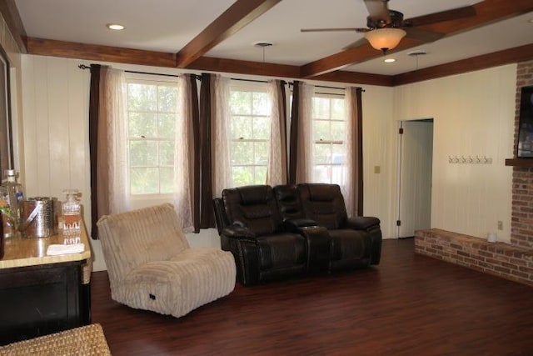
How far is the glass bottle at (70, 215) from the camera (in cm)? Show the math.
Edges: (71, 189), (71, 234)
True size ≈ 26.1 cm
Apparent size = 234 - 189 = 45 px
Focal length ≈ 420 px
Depth = focal length × true size / apparent size = 420 × 26.1 / 45 = 243.6 cm
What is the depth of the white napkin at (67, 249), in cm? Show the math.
Edges: (46, 250), (84, 249)
True size ≈ 17.9 cm
Apparent size = √((84 - 46)² + (250 - 249)²) = 38 px
Depth = focal length × true size / apparent size = 420 × 17.9 / 38 = 197.8 cm
